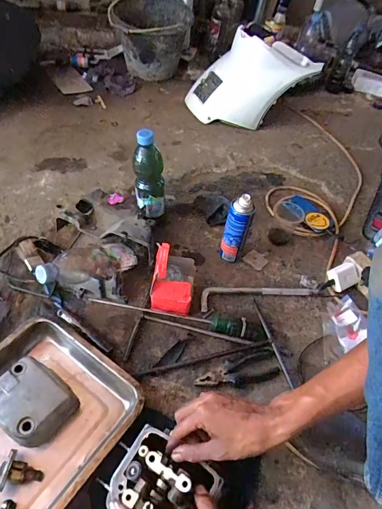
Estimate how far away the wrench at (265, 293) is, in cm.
76.0
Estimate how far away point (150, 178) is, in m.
0.743
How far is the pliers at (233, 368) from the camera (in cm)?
63.6
